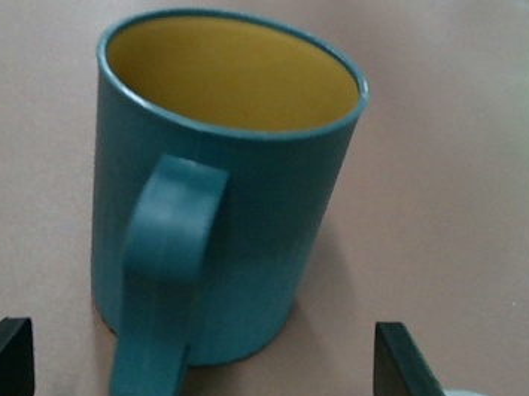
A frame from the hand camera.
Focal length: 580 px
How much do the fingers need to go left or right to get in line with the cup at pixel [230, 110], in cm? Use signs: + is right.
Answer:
+0.5
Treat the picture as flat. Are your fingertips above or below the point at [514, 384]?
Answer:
above
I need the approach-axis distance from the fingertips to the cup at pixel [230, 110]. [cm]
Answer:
6.0
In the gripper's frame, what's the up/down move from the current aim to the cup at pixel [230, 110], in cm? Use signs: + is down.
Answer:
-5.8
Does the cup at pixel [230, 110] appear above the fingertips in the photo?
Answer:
yes
